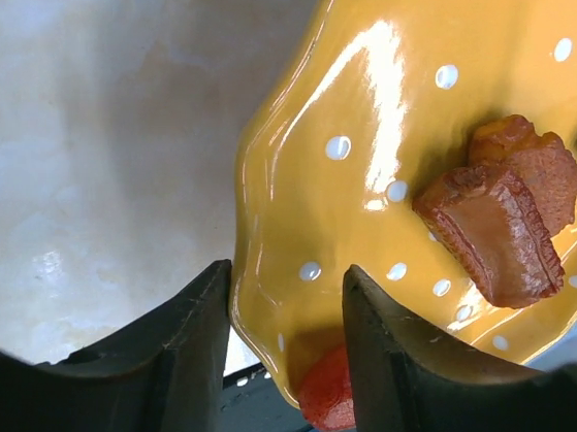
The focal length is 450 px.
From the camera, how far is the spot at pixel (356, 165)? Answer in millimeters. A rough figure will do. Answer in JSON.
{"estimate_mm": 144}
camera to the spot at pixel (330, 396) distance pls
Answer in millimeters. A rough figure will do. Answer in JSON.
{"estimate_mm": 150}
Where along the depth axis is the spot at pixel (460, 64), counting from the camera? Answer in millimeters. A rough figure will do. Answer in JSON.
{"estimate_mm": 146}
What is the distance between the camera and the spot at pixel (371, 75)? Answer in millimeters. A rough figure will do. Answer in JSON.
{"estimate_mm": 132}
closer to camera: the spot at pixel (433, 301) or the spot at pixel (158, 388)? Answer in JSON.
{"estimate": "spot at pixel (158, 388)"}
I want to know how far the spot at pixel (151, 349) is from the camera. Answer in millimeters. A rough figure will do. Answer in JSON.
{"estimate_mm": 78}
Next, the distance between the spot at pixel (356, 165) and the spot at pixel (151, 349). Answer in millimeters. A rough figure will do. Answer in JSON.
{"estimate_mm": 90}
